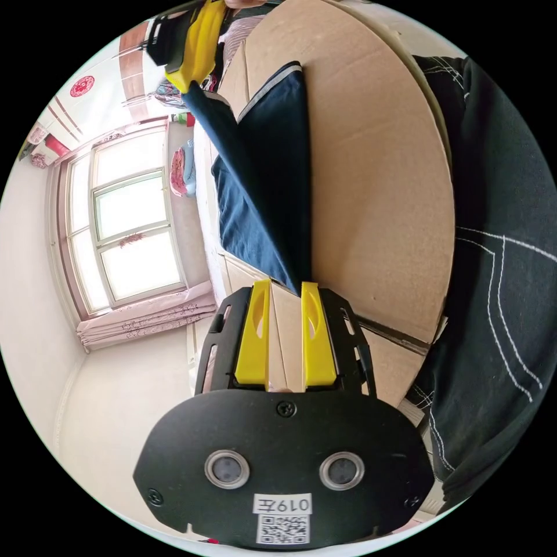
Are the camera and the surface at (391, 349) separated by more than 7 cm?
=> Yes.
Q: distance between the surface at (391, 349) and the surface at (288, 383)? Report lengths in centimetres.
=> 42.1
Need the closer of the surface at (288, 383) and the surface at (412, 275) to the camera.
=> surface at (412, 275)
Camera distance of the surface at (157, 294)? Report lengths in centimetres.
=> 264.1
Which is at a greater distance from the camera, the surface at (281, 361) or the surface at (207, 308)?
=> surface at (207, 308)
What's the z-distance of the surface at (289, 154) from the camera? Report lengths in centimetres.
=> 17.6
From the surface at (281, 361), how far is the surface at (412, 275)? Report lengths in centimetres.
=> 44.0
